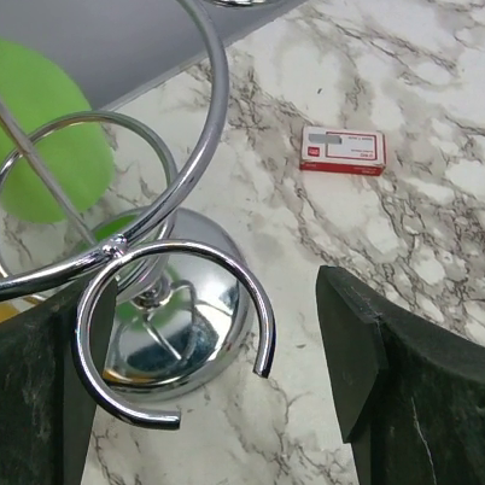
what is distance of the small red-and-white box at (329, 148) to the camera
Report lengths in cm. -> 40.2 cm, roughly.
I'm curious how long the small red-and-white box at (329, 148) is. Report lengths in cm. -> Estimated 7.0 cm.
